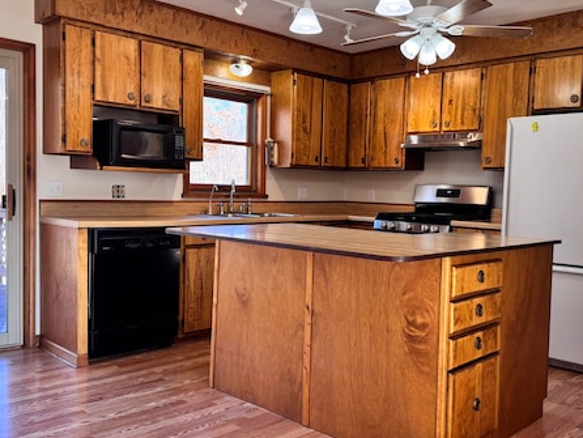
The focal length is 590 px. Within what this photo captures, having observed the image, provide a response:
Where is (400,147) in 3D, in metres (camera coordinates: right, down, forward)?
(1.02, -0.67, 5.38)

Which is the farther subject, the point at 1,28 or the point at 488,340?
the point at 1,28

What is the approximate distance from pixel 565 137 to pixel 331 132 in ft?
8.12

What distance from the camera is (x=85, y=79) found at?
13.2ft

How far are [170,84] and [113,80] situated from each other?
1.44 ft

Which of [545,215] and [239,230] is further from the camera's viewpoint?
[545,215]

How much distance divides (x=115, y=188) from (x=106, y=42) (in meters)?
1.07

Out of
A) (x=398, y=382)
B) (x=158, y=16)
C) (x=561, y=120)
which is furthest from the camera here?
(x=158, y=16)

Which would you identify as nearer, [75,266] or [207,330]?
[75,266]

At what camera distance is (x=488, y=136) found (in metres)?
4.66

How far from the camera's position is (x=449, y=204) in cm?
521

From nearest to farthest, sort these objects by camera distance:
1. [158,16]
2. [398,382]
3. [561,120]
1. [398,382]
2. [561,120]
3. [158,16]

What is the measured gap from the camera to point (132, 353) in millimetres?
4063

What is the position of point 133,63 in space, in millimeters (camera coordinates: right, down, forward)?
(-1107, -1099, 4243)

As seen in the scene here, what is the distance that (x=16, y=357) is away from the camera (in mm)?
3981

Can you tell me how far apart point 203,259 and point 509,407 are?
2464 mm

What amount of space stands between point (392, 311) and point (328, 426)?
2.31ft

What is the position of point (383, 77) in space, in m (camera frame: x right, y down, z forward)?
(0.88, -1.34, 5.52)

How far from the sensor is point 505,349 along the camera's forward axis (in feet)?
8.59

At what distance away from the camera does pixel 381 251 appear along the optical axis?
2199 mm

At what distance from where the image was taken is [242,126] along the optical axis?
5485 millimetres

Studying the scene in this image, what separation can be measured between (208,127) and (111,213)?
47.4 inches

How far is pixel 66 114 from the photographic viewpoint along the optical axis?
13.0 feet
